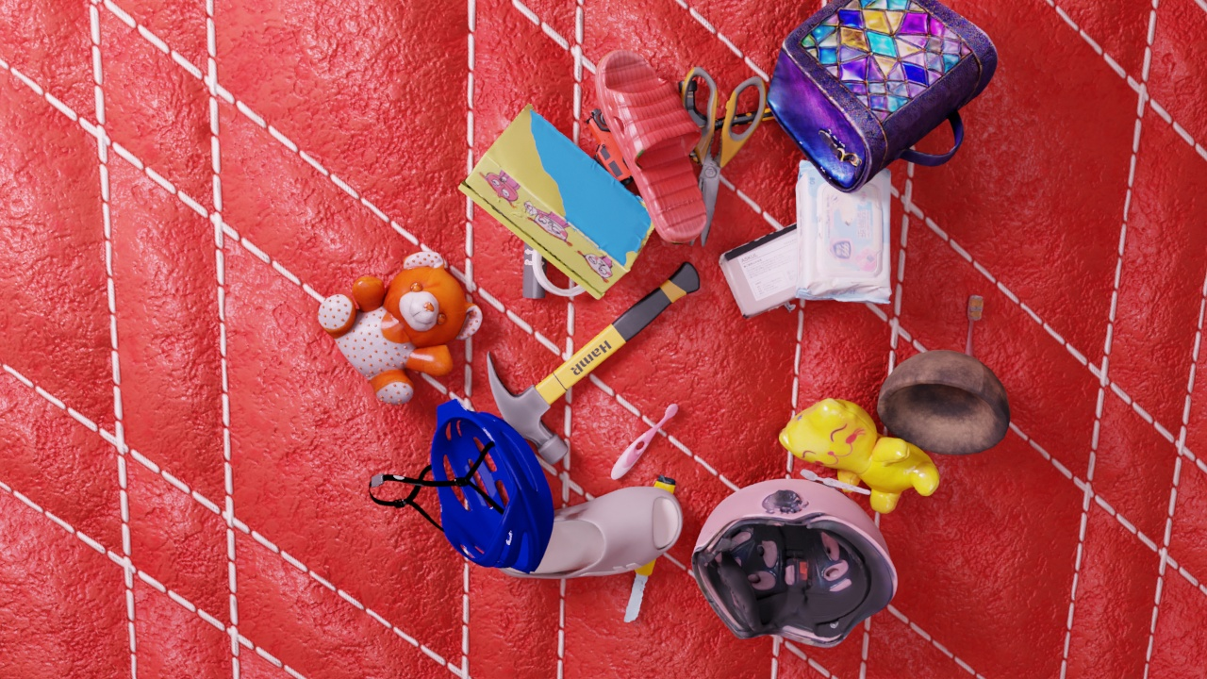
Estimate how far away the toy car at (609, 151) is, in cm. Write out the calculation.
Edge pixels: (591, 112), (626, 184)
Physical size across the view ≈ 10.0 cm
Size in the image = sqrt((626 - 591)^2 + (184 - 112)^2) = 80 px
Focal length ≈ 870 px
Distance = focal length * physical size / size in the image = 870 * 10.0 / 80 = 108.8 cm
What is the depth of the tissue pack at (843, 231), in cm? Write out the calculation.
Edge pixels: (808, 160), (809, 299)
Physical size across the view ≈ 17.2 cm
Size in the image = sqrt((809 - 808)^2 + (299 - 160)^2) = 139 px
Distance = focal length * physical size / size in the image = 870 * 17.2 / 139 = 107.7 cm
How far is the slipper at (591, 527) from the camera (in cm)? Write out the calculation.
Edge pixels: (501, 571), (681, 511)
Physical size across the view ≈ 25.4 cm
Size in the image = sqrt((681 - 501)^2 + (571 - 511)^2) = 190 px
Distance = focal length * physical size / size in the image = 870 * 25.4 / 190 = 116.3 cm
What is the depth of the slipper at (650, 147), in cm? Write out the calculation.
Edge pixels: (612, 51), (699, 236)
Physical size across the view ≈ 24.9 cm
Size in the image = sqrt((699 - 612)^2 + (236 - 51)^2) = 204 px
Distance = focal length * physical size / size in the image = 870 * 24.9 / 204 = 106.2 cm
